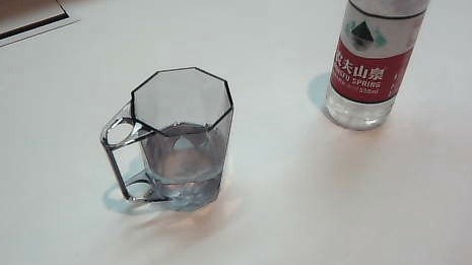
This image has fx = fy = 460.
Can I get the width of the mug?
A: 64 millimeters B: 93 millimeters C: 44 millimeters D: 135 millimeters
B
Depth reading at the mug?
A: 1262 millimeters B: 2232 millimeters C: 713 millimeters D: 403 millimeters
D
